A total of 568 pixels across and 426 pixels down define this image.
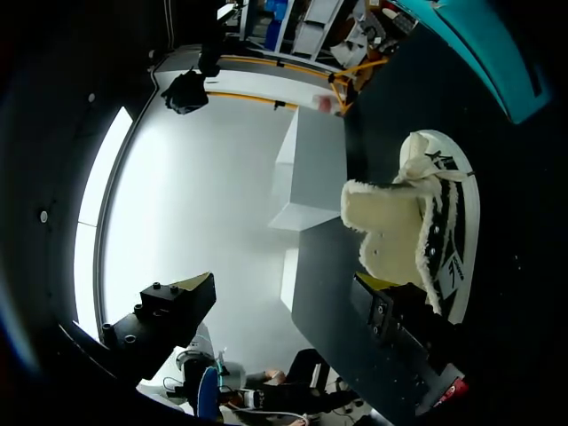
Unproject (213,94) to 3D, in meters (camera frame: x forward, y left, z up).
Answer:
(1.216, 0.577, 0.941)

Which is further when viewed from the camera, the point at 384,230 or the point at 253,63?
the point at 253,63

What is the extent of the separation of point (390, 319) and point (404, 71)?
1.289 feet

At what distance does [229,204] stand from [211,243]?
36.8 centimetres

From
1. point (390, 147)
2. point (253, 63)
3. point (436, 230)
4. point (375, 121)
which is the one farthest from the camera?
point (253, 63)

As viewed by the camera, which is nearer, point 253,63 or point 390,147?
point 390,147

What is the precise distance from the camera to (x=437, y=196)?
0.12 m

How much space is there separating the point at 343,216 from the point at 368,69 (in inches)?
82.88

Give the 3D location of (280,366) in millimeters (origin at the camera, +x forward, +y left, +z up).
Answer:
(1310, 47, -1448)

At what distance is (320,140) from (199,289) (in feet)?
1.47

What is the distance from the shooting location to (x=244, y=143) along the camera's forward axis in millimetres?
1724

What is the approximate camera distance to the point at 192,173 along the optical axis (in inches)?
61.43

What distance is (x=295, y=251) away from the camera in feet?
4.38

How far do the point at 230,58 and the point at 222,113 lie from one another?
651mm

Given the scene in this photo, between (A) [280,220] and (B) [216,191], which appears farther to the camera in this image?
(B) [216,191]

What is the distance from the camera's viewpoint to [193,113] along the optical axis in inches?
67.60

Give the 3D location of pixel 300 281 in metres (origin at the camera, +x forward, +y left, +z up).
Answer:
(0.675, -0.058, -0.267)

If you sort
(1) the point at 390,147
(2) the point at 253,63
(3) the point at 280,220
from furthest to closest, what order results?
(2) the point at 253,63
(3) the point at 280,220
(1) the point at 390,147

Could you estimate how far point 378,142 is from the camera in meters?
0.32

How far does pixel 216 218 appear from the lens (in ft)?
4.99

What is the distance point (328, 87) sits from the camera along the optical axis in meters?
1.85

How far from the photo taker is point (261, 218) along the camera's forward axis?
1599 mm

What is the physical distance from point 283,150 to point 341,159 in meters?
0.33
